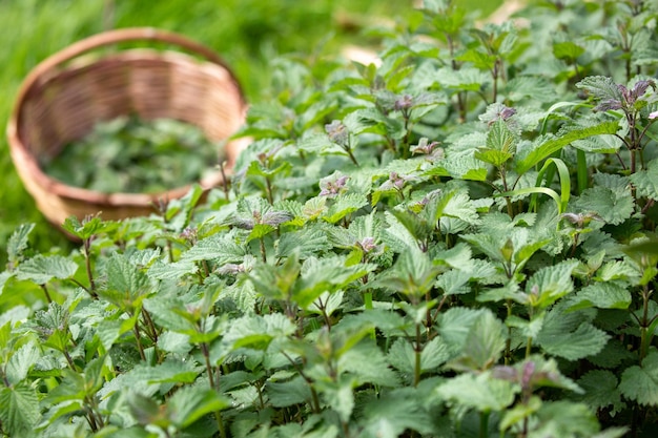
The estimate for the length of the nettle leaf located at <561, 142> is 0.087 metres.
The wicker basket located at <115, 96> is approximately 0.350 metres in width.
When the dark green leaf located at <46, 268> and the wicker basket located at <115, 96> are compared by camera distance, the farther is the wicker basket.
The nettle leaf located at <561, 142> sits 1.016 metres from the camera.
